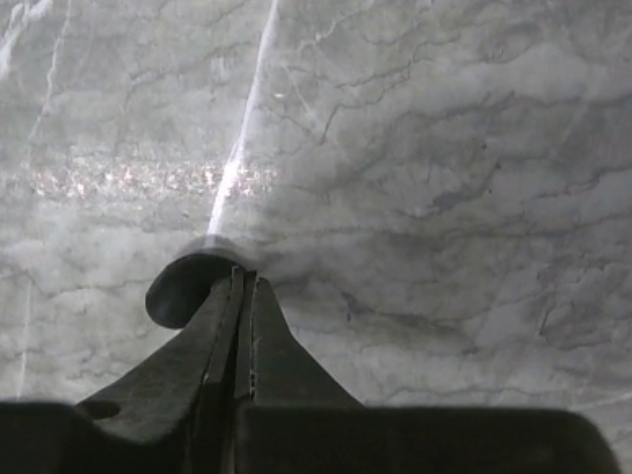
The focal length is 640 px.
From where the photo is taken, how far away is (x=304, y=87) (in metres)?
0.133

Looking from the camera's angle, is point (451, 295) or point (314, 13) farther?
point (451, 295)

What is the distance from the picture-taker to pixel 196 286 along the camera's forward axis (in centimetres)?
14.9

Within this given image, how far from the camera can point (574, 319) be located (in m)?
0.146

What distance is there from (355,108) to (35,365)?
11.6cm

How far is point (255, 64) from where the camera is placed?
132 millimetres

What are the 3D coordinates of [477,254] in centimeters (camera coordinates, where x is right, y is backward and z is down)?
(3.5, -14.3, 0.4)

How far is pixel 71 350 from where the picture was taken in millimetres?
173

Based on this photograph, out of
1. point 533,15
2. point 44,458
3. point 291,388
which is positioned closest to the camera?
point 44,458

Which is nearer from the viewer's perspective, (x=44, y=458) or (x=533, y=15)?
(x=44, y=458)

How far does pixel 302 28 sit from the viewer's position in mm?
128

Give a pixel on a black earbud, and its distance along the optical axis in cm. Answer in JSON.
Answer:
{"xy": [175, 290], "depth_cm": 14.9}

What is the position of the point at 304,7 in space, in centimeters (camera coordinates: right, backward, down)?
(-0.2, -12.6, -4.6)

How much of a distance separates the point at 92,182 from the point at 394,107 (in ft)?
0.240

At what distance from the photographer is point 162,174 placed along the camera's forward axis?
0.479 ft

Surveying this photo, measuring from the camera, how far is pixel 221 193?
14.6cm

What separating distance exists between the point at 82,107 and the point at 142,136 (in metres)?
0.016
